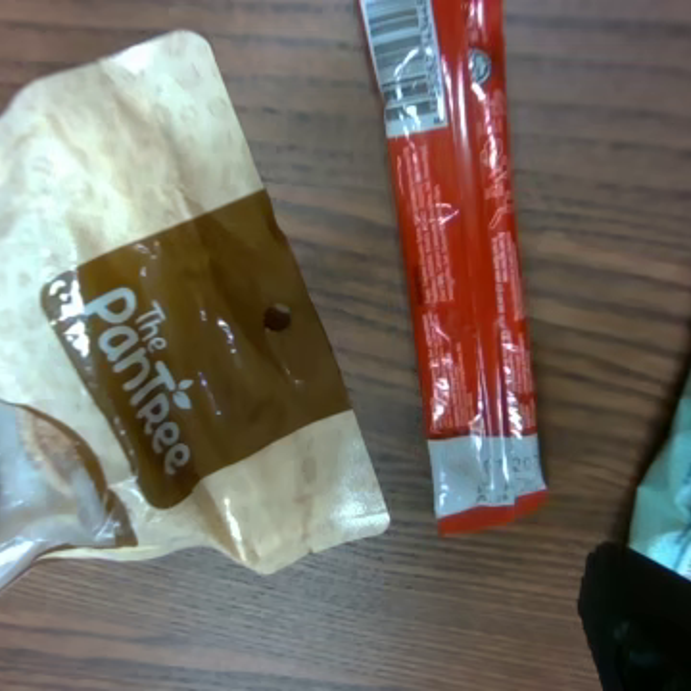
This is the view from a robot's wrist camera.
1. Work out where to send the fingers, relative to themselves, to reach the snack bag at (434,39).
A. left: 0.034 m, up: 0.075 m and forward: 0.089 m
B. left: 0.034 m, down: 0.075 m and forward: 0.089 m
C. right: 0.034 m, up: 0.075 m and forward: 0.089 m
D. right: 0.034 m, down: 0.075 m and forward: 0.089 m
C
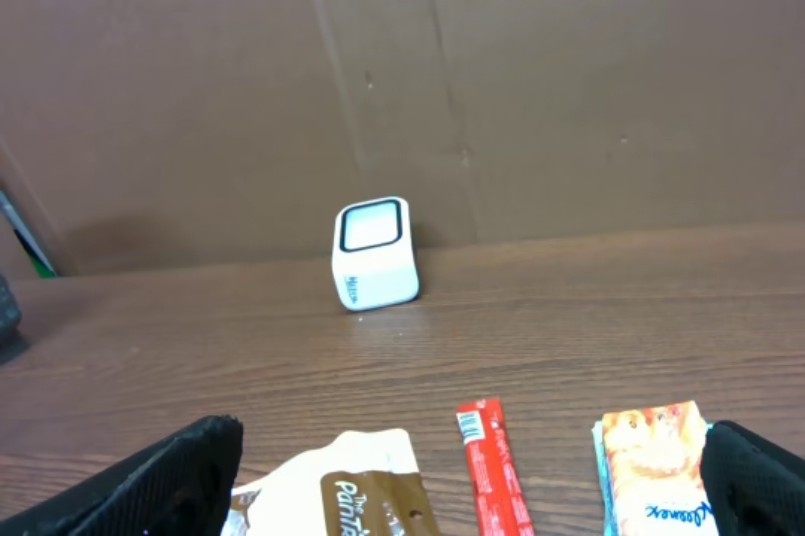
2. Work out where to send the fingers, relative to themselves, to reach the red packet.
A. right: 0.014 m, up: 0.169 m and forward: 0.131 m
B. right: 0.014 m, down: 0.169 m and forward: 0.131 m
B
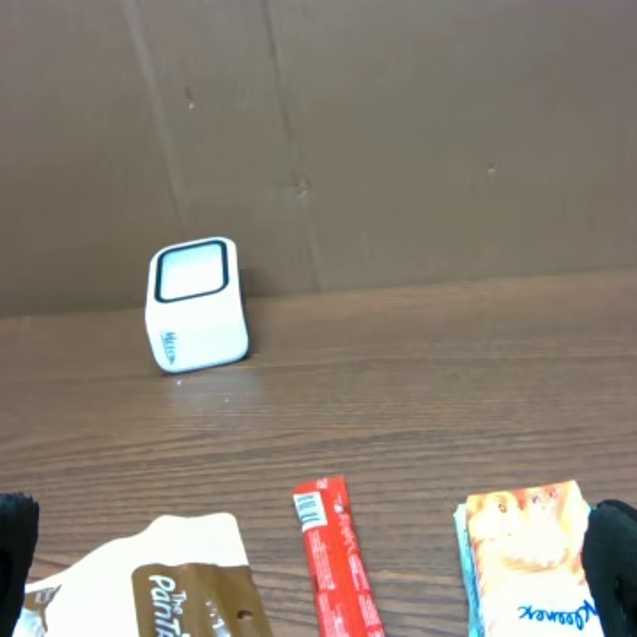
3. Work out where to send the fingers, relative to themselves, to reach the red packet.
A. right: 0.014 m, up: 0.170 m and forward: 0.130 m
B. right: 0.014 m, down: 0.170 m and forward: 0.130 m
B
